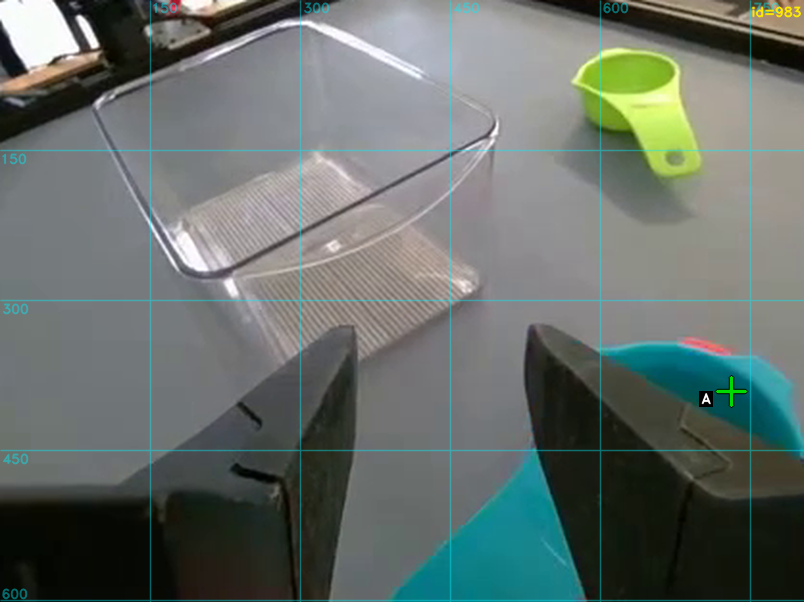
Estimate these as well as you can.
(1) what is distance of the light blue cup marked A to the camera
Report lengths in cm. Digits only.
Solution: 21.3
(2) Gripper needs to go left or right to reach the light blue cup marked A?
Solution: right
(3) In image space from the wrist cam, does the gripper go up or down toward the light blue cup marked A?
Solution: down
